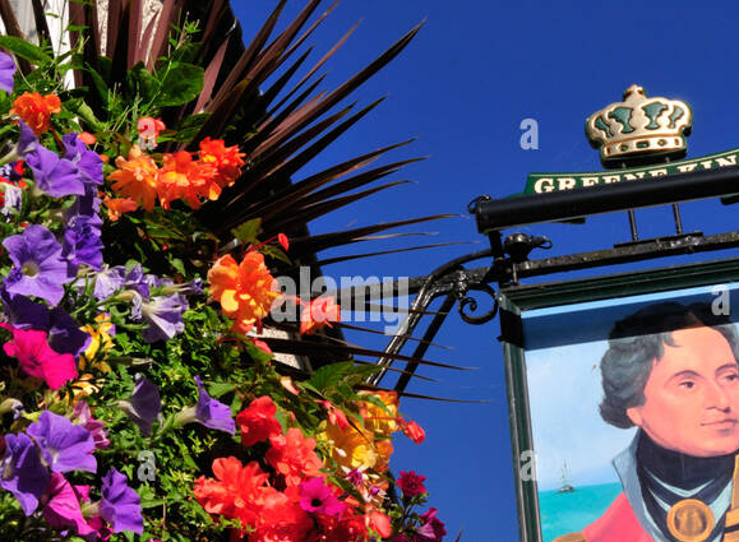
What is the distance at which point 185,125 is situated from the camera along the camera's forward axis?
3.60 m

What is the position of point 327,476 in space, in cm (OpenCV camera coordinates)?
(-11, 54, 356)

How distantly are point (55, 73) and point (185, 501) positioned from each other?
1025 millimetres

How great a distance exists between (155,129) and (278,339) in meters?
0.83

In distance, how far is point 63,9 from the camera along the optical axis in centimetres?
483

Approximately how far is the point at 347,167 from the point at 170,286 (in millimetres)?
1742

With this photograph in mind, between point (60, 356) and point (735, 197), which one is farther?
point (735, 197)

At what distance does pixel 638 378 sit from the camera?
197 inches

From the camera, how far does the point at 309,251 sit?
174 inches

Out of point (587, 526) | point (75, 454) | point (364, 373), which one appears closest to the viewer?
point (75, 454)

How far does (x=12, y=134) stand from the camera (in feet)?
7.93

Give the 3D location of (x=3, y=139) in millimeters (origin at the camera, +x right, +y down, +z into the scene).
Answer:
(-647, -231, 2411)

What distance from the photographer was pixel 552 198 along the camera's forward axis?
546 centimetres

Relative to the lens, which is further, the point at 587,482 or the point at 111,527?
the point at 587,482

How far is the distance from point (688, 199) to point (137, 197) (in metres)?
2.86

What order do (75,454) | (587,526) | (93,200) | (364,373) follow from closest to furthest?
(75,454)
(93,200)
(364,373)
(587,526)

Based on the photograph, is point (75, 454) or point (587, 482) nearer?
point (75, 454)

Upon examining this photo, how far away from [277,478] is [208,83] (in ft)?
5.07

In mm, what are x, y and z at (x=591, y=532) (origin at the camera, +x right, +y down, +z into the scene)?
(772, 909, 4702)

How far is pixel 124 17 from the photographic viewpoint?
13.3 feet

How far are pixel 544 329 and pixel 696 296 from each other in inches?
23.4

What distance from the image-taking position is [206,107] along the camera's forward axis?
13.6 ft

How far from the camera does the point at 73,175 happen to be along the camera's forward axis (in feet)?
7.80
